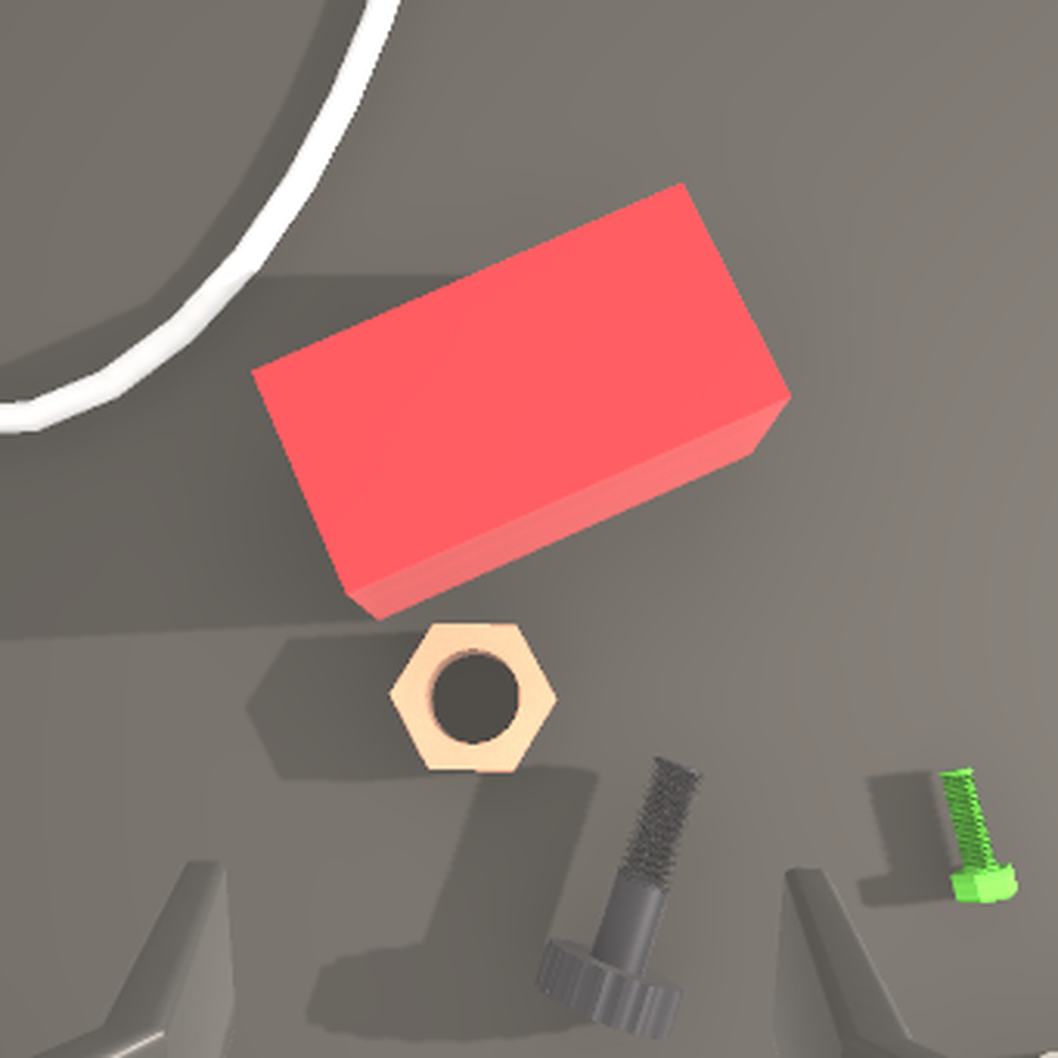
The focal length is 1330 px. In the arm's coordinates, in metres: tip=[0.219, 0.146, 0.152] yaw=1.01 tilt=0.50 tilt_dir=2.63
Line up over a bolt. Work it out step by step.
Bolt: pixel (628, 926)
Where the gripper would land: (518, 875)
Gap right in the image ~ 0.018 m
Gap up in the image ~ -0.006 m
Image right, in the arm's axes = (cos(yaw), sin(yaw)) = (cos(1.01), sin(1.01)) = (0.532, 0.847)
Image up, in the arm's axes = (-sin(yaw), cos(yaw)) = (-0.847, 0.532)
Move = gap right * image right + gap up * image up = 0.018 * (0.532, 0.847) + (-0.006) * (-0.847, 0.532) = (0.015, 0.012) m
Goal = tip + move = (0.219, 0.146) + (0.015, 0.012) = (0.234, 0.158) m
Distance to move = sqrt(0.015**2 + 0.012**2) = 0.019 m
Lined up before the move (within 0.02 m)? 0.019 < 0.02, so yes
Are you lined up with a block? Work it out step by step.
Block: pixel (522, 401)
Where the gripper would land: (518, 875)
Gap right in the image ~ 0.001 m
Gap up in the image ~ 0.079 m
Image right, in the arm's axes = (cos(yaw), sin(yaw)) = (cos(1.01), sin(1.01)) = (0.532, 0.847)
Image up, in the arm's axes = (-sin(yaw), cos(yaw)) = (-0.847, 0.532)
Move = gap right * image right + gap up * image up = 0.001 * (0.532, 0.847) + 0.079 * (-0.847, 0.532) = (-0.066, 0.043) m
Goal = tip + move = (0.219, 0.146) + (-0.066, 0.043) = (0.153, 0.189) m
Distance to move = sqrt((-0.066)**2 + 0.043**2) = 0.079 m
Lined up (within 0.02 m)? 0.079 >= 0.02, so no
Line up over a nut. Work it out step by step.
Nut: pixel (420, 696)
Where the gripper would land: (518, 875)
Gap right in the image ~ -0.017 m
Gap up in the image ~ 0.032 m
Image right, in the arm's axes = (cos(yaw), sin(yaw)) = (cos(1.01), sin(1.01)) = (0.532, 0.847)
Image up, in the arm's axes = (-sin(yaw), cos(yaw)) = (-0.847, 0.532)
Move = gap right * image right + gap up * image up = -0.017 * (0.532, 0.847) + 0.032 * (-0.847, 0.532) = (-0.036, 0.003) m
Goal = tip + move = (0.219, 0.146) + (-0.036, 0.003) = (0.183, 0.149) m
Distance to move = sqrt((-0.036)**2 + 0.003**2) = 0.036 m
Lined up before the move (within 0.02 m)? 0.036 >= 0.02, so no
